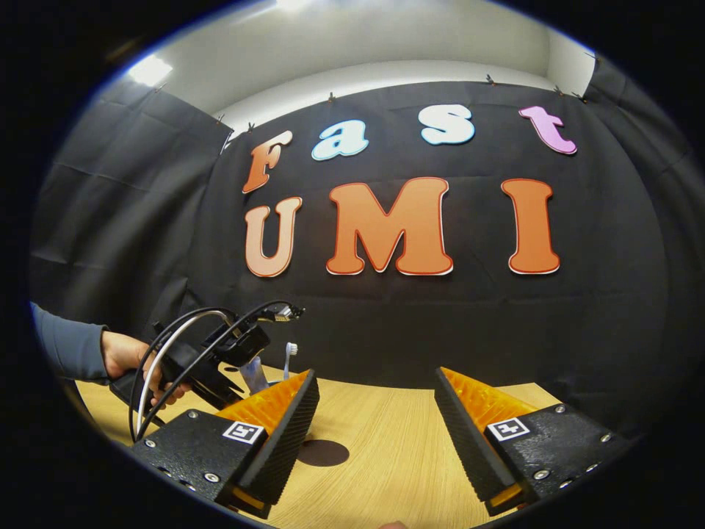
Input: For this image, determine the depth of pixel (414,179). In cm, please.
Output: 60.3 cm.
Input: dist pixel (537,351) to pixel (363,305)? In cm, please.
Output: 50.0 cm.
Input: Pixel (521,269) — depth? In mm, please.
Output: 461 mm.
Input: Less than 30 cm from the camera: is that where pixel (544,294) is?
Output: Nope.
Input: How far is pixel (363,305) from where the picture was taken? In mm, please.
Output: 632 mm.
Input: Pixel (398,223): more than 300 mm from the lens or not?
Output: Yep.
